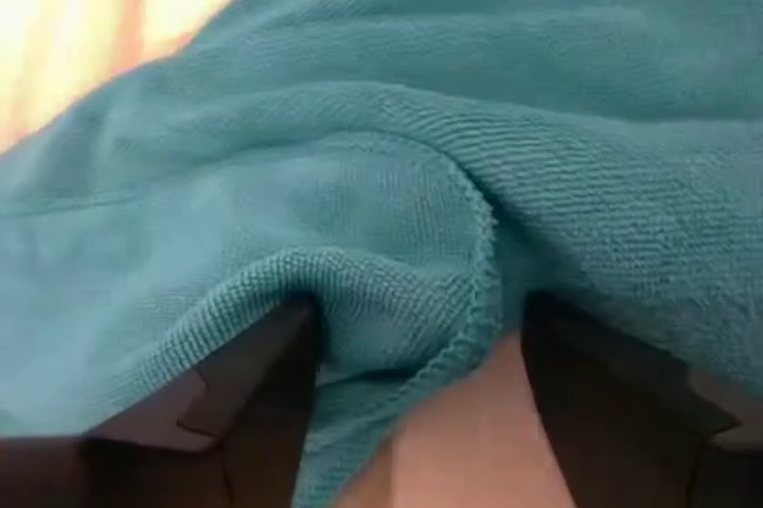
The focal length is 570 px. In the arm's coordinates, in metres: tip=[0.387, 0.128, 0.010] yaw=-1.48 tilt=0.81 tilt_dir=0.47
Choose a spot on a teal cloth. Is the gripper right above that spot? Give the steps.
Teal cloth: at (584, 101)
Spot straight below the gripper: (429, 320)
Offset right in the picture: about 0.034 m
Offset up in the picture: about 0.042 m
Picture right, in the arm's axes = (cos(yaw), sin(yaw)) = (cos(-1.48), sin(-1.48)) = (0.091, -0.996)
Picture up, in the arm's axes = (-sin(yaw), cos(yaw)) = (0.996, 0.091)
Move = offset right * picture right + offset up * picture up = 0.034 * (0.091, -0.996) + 0.042 * (0.996, 0.091) = (0.045, -0.030) m
Target = tip + move = (0.387, 0.128) + (0.045, -0.030) = (0.432, 0.098) m
Distance to move = sqrt(0.045^2 + (-0.030)^2) = 0.054 m
Lined up (within 0.02 m)? 0.054 >= 0.02, so no
